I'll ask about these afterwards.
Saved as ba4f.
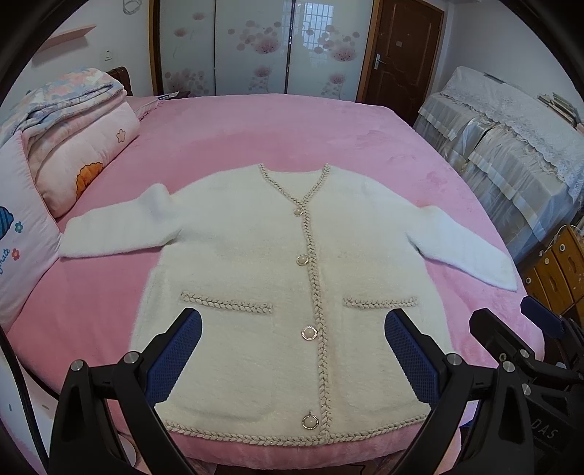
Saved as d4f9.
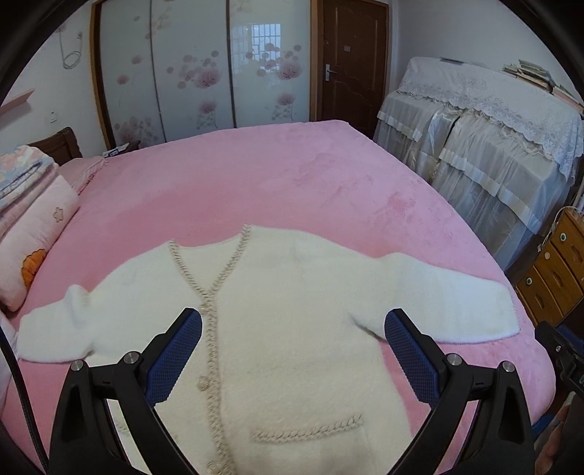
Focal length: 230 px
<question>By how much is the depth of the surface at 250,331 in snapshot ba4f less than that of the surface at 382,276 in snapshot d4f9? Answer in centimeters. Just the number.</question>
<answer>7.9</answer>
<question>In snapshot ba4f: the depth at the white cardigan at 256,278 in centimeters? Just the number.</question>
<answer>37.0</answer>
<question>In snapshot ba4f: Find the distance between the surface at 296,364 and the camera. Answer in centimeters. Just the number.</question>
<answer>28.5</answer>
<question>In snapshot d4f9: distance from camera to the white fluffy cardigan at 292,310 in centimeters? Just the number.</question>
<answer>35.6</answer>
